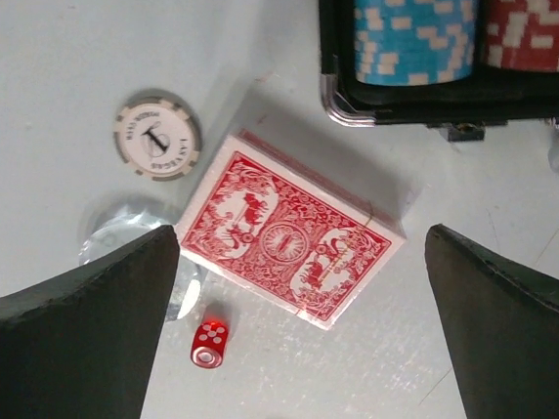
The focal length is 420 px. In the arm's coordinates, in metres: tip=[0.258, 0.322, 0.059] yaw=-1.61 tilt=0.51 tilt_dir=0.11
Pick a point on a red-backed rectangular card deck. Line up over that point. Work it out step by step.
Red-backed rectangular card deck: at (289, 243)
Where the gripper would land: (306, 196)
Offset right in the picture ~ -0.008 m
Offset up in the picture ~ -0.023 m
Picture right, in the arm's axes = (cos(yaw), sin(yaw)) = (cos(-1.61), sin(-1.61)) = (-0.039, -0.999)
Picture up, in the arm's axes = (-sin(yaw), cos(yaw)) = (0.999, -0.039)
Move = offset right * picture right + offset up * picture up = -0.008 * (-0.039, -0.999) + (-0.023) * (0.999, -0.039) = (-0.023, 0.009) m
Target = tip + move = (0.258, 0.322) + (-0.023, 0.009) = (0.235, 0.331) m
Length of the move = sqrt((-0.023)**2 + 0.009**2) = 0.025 m
Already lined up (within 0.02 m)? 0.025 >= 0.02, so no
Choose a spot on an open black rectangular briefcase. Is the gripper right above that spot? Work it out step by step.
Open black rectangular briefcase: at (509, 95)
Where the gripper would land: (306, 196)
Offset right in the picture ~ 0.068 m
Offset up in the picture ~ 0.048 m
Picture right, in the arm's axes = (cos(yaw), sin(yaw)) = (cos(-1.61), sin(-1.61)) = (-0.039, -0.999)
Picture up, in the arm's axes = (-sin(yaw), cos(yaw)) = (0.999, -0.039)
Move = offset right * picture right + offset up * picture up = 0.068 * (-0.039, -0.999) + 0.048 * (0.999, -0.039) = (0.045, -0.070) m
Target = tip + move = (0.258, 0.322) + (0.045, -0.070) = (0.303, 0.252) m
Length of the move = sqrt(0.045**2 + (-0.070)**2) = 0.083 m
Lined up (within 0.02 m)? 0.083 >= 0.02, so no
